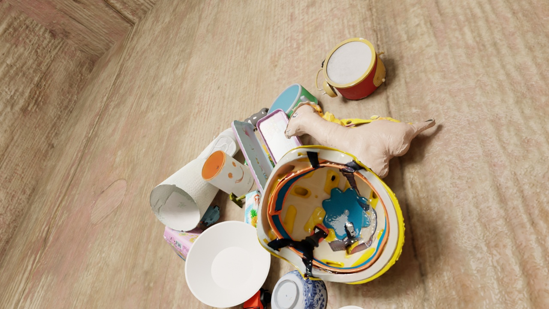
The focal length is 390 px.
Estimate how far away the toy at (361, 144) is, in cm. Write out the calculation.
Endpoints: (285, 134), (435, 121)
Actual size ~ 29.0 cm
Size in the image = sqrt((435 - 285)**2 + (134 - 121)**2) = 151 px
Depth = focal length * actual size / size in the image = 390 * 29.0 / 151 = 74.9 cm
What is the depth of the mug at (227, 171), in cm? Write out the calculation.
Endpoints: (205, 161), (252, 187)
Actual size ~ 13.3 cm
Size in the image = sqrt((252 - 205)**2 + (187 - 161)**2) = 54 px
Depth = focal length * actual size / size in the image = 390 * 13.3 / 54 = 96.1 cm
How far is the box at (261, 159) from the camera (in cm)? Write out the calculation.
Endpoints: (233, 121), (264, 190)
Actual size ~ 15.8 cm
Size in the image = sqrt((264 - 233)**2 + (190 - 121)**2) = 76 px
Depth = focal length * actual size / size in the image = 390 * 15.8 / 76 = 81.1 cm
